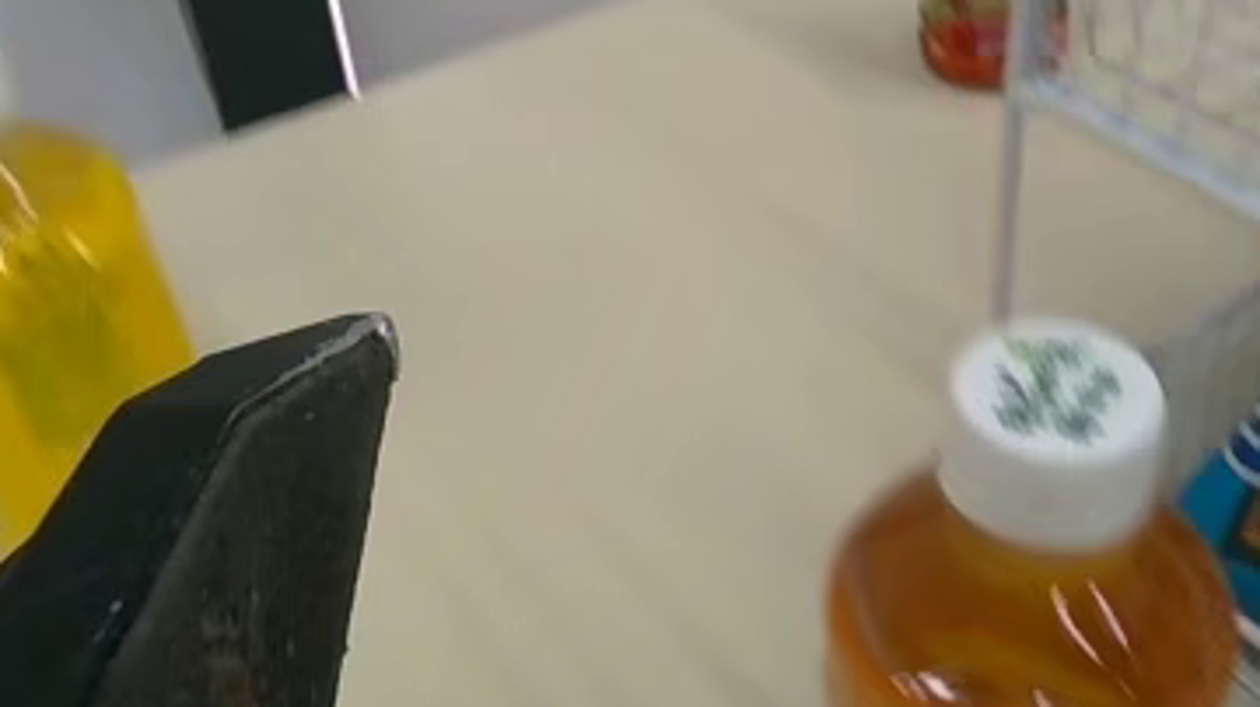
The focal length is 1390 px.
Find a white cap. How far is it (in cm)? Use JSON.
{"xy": [1048, 460], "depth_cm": 18.4}
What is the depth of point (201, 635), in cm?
6.8
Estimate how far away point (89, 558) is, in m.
0.07
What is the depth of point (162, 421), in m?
0.08
